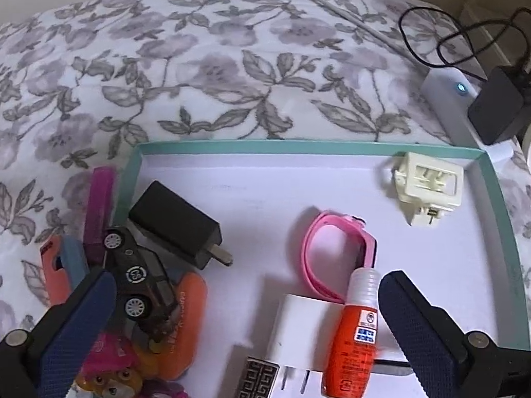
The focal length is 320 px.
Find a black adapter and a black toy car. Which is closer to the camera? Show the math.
Black adapter: pixel (177, 225), depth ≈ 18.2 cm
Black toy car: pixel (148, 300), depth ≈ 14.6 cm
Depths: 14.6 < 18.2
Answer: black toy car
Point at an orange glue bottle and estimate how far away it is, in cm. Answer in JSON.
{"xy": [348, 369], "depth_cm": 13.1}
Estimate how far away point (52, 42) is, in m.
0.365
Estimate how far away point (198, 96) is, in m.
0.282
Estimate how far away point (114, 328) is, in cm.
14.8
